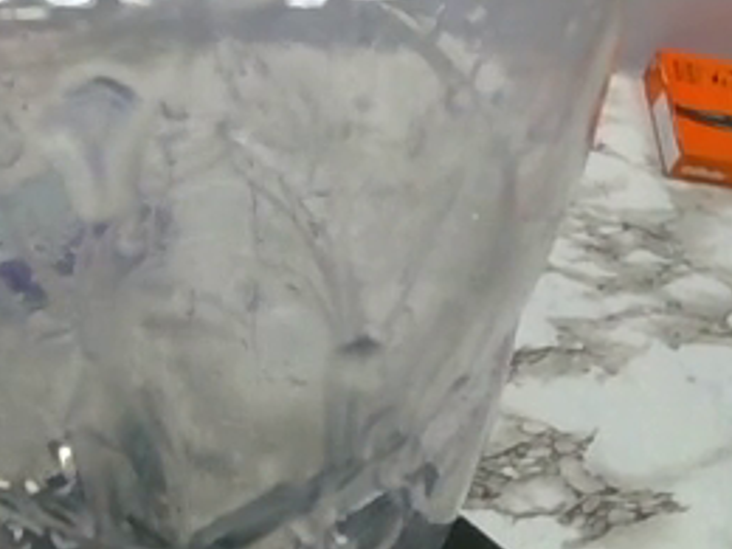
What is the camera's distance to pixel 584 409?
23.24 inches

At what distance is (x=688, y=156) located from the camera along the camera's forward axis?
0.70m

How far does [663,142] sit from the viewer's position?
726 mm

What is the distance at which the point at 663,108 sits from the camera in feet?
2.41

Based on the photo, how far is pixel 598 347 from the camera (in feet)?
2.03

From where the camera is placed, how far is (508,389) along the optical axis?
0.59m

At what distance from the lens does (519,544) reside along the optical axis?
1.748ft

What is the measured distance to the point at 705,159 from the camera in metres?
0.71
